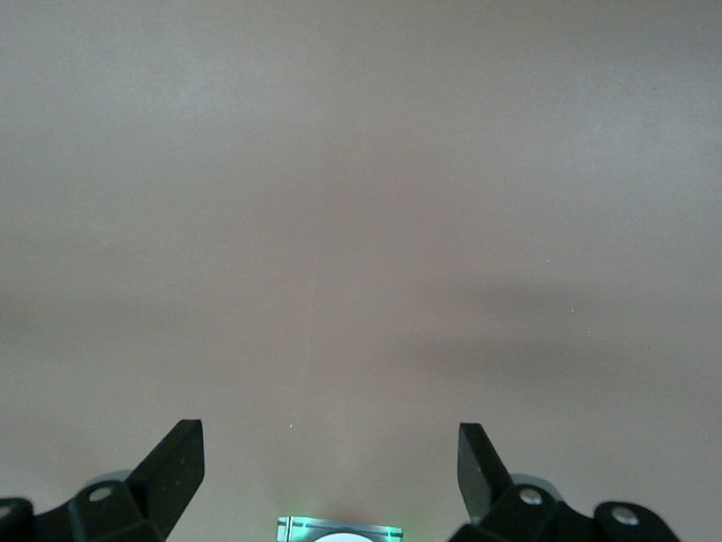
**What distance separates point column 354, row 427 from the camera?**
24.9 in

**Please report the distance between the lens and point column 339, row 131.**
21.2 in

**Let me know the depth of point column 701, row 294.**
22.9 in

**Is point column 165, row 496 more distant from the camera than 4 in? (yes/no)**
Yes

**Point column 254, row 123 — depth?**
21.1 in

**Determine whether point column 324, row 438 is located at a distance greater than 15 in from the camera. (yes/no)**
Yes

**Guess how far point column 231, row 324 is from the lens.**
23.5 in

